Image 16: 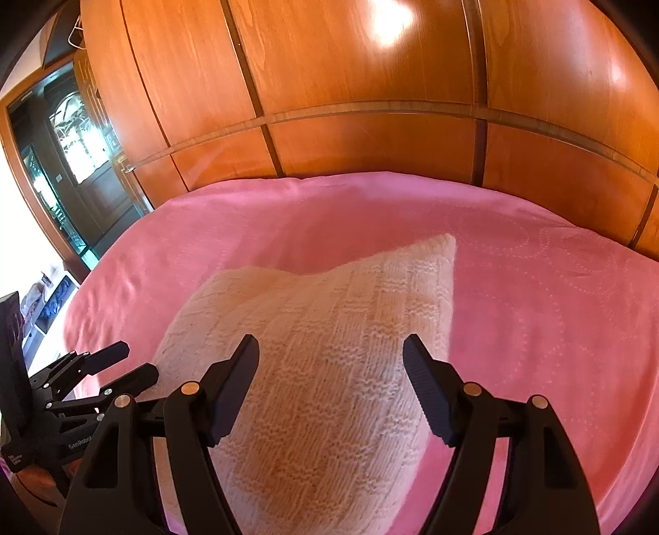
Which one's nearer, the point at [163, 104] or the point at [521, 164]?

The point at [521, 164]

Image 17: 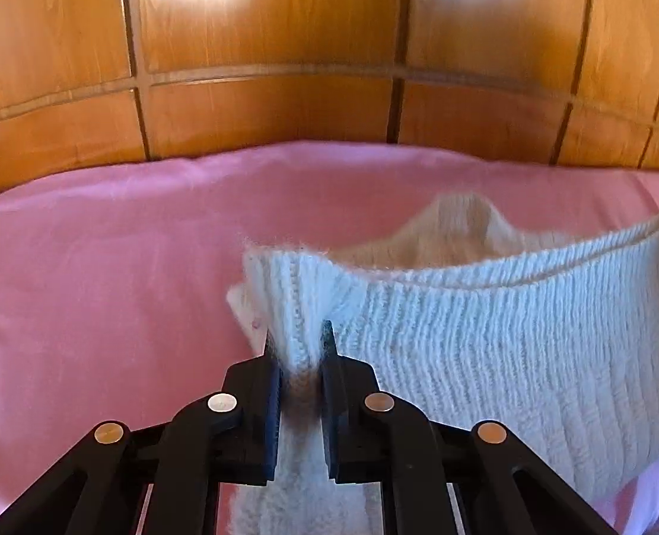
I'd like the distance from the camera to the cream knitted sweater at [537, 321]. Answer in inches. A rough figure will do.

About 8 inches

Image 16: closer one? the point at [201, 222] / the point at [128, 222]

The point at [201, 222]

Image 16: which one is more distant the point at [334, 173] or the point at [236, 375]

The point at [334, 173]

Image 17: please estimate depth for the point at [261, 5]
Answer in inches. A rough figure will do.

About 15 inches

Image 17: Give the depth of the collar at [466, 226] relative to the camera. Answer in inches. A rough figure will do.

About 14 inches

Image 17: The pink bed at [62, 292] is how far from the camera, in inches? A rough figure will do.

About 11 inches

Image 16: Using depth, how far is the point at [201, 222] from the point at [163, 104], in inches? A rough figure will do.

About 15 inches

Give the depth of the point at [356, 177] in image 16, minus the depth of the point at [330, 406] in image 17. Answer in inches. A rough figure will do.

13 inches

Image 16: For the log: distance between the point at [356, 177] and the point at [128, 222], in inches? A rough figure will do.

About 132 inches

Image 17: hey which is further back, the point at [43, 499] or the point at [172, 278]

The point at [172, 278]

